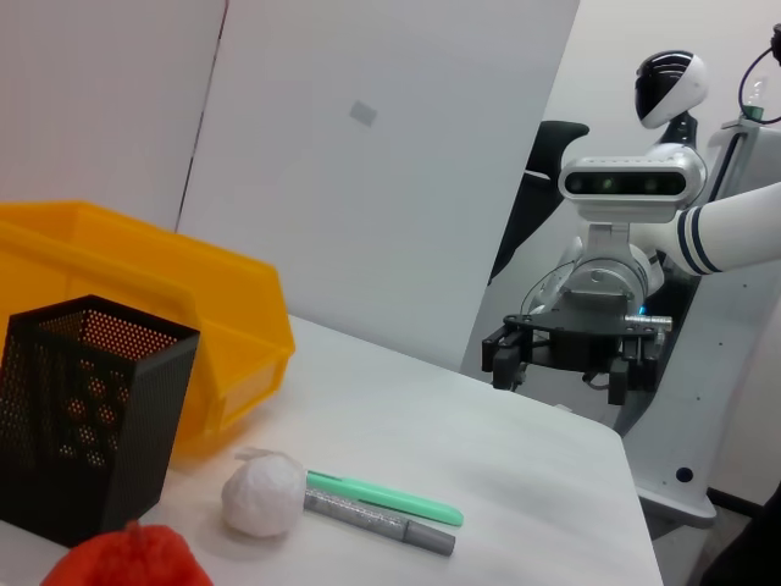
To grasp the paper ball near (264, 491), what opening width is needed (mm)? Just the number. 47
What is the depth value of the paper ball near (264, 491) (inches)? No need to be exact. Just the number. 17
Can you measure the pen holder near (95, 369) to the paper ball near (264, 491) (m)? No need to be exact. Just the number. 0.12
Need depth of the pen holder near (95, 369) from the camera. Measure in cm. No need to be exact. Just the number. 37
